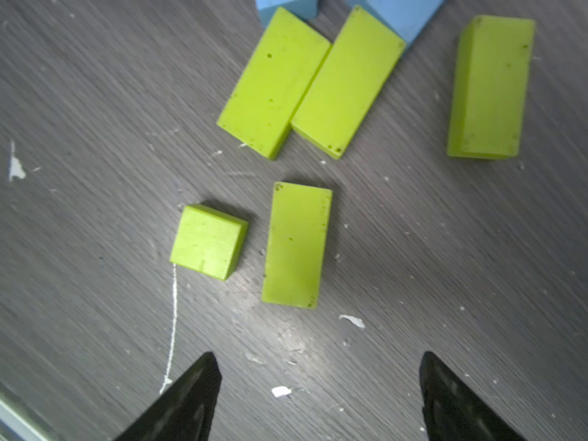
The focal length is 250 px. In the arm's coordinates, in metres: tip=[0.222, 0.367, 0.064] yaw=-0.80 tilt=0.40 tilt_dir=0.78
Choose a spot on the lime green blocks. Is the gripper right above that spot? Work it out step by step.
Lime green blocks: pixel (296, 245)
Going straight down, the gripper lands at: (326, 309)
Error right in the picture ≈ -0.017 m
Error up in the picture ≈ 0.037 m
Picture right, in the arm's axes = (cos(yaw), sin(yaw)) = (cos(-0.80), sin(-0.80)) = (0.697, -0.717)
Picture up, in the arm's axes = (-sin(yaw), cos(yaw)) = (0.717, 0.697)
Move = error right · picture right + error up · picture up = -0.017 · (0.697, -0.717) + 0.037 · (0.717, 0.697) = (0.015, 0.038) m
Target = tip + move = (0.222, 0.367) + (0.015, 0.038) = (0.237, 0.405) m
Distance to move = √(0.015² + 0.038²) = 0.041 m
Lined up (within 0.02 m)? 0.041 ≥ 0.02, so no
